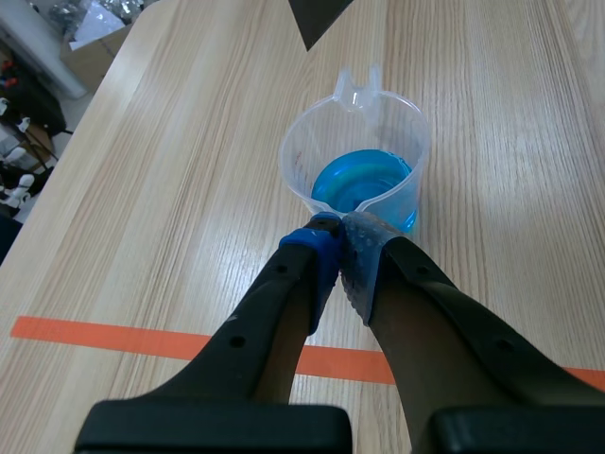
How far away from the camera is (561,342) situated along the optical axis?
223 millimetres

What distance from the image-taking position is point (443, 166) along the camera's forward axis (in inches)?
11.99

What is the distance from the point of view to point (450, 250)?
270 millimetres

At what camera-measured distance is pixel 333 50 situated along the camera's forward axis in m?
0.42

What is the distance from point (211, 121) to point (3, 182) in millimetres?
1667

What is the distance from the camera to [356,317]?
265 millimetres

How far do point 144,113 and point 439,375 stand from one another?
48.4 cm

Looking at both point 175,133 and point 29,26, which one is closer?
point 175,133

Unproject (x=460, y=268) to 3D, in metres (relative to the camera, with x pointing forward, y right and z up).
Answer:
(0.261, 0.109, -0.024)

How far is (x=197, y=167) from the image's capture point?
0.39 meters

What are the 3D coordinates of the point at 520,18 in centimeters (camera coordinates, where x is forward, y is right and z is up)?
(36.1, 21.1, 21.2)

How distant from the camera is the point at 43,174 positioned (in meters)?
1.65

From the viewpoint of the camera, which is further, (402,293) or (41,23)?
(41,23)

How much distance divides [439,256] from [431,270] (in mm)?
190

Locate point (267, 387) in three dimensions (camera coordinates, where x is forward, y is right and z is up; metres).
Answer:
(0.066, -0.007, -0.028)

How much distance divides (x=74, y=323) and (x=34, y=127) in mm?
1779

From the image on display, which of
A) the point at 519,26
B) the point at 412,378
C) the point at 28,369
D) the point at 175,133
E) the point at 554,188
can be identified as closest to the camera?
the point at 412,378

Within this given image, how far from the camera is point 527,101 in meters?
0.31

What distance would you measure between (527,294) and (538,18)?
284mm

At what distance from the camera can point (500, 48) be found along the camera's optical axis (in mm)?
349

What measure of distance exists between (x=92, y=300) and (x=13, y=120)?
1711 mm

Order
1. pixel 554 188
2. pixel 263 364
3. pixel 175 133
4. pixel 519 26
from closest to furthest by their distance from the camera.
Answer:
1. pixel 263 364
2. pixel 554 188
3. pixel 519 26
4. pixel 175 133

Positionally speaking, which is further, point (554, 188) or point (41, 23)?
point (41, 23)
